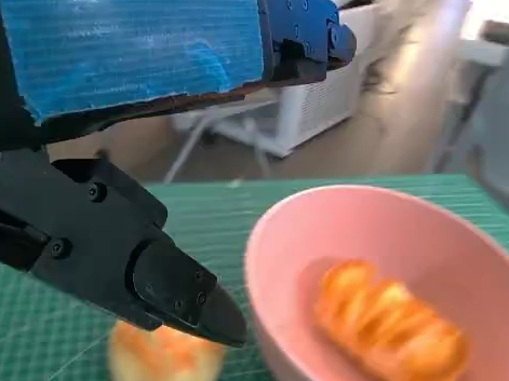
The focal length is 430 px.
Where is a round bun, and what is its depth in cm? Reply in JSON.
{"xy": [165, 368], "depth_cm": 25.2}
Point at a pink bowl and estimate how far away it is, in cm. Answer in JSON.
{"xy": [415, 241], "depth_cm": 34.2}
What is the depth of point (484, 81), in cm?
98.6
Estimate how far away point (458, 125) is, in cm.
110.4
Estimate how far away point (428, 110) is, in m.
2.347
